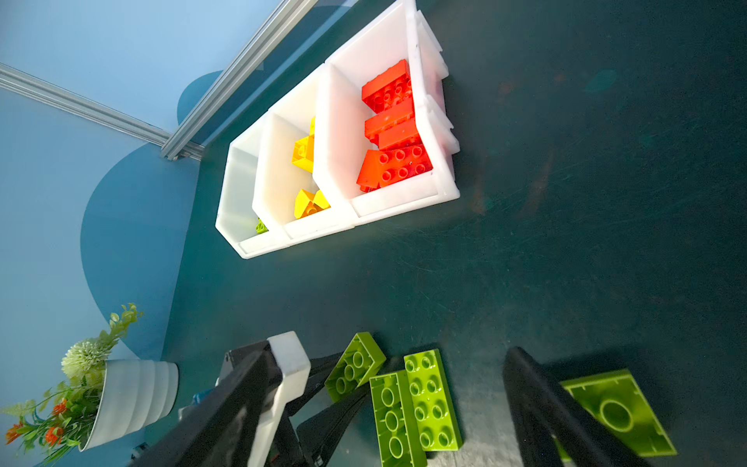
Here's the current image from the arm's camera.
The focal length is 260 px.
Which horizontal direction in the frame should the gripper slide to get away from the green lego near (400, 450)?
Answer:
left
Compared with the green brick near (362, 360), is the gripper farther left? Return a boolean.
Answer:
false
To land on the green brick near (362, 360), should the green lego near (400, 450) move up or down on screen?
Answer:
up
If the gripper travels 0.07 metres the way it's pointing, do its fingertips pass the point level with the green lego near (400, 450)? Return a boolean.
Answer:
true
